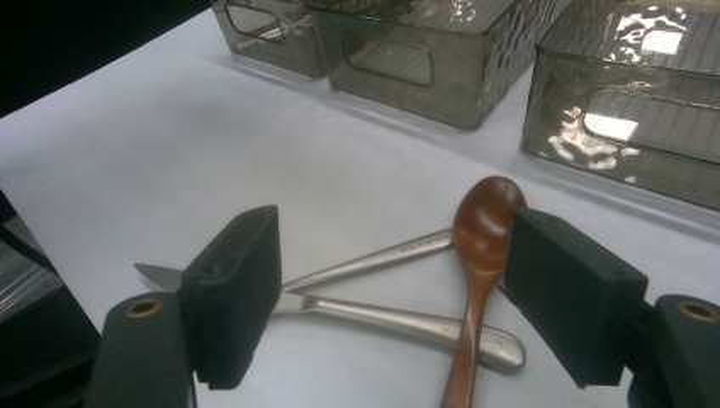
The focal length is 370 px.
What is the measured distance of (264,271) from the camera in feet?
0.279

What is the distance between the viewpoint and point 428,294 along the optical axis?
20.4 centimetres

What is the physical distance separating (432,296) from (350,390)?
6.4 centimetres

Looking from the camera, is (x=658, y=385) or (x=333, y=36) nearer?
(x=658, y=385)

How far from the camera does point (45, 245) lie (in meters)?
0.281

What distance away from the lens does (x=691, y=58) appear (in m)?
0.296

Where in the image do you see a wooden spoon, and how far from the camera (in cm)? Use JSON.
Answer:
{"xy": [479, 255], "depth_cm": 19.9}

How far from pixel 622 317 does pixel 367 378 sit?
138 millimetres

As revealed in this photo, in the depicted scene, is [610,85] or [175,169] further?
[175,169]

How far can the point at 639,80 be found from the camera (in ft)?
0.597

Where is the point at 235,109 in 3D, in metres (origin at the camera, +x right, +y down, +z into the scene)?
(-0.121, -0.092, 0.358)

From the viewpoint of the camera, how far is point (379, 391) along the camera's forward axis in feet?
0.579

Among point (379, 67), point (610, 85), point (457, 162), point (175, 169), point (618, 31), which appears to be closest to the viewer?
point (610, 85)

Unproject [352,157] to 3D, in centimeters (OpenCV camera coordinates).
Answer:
(-0.6, -3.6, 28.6)

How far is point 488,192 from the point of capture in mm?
215

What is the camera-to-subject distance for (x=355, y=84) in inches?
12.73

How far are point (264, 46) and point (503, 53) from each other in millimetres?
243

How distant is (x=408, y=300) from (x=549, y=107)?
0.143m
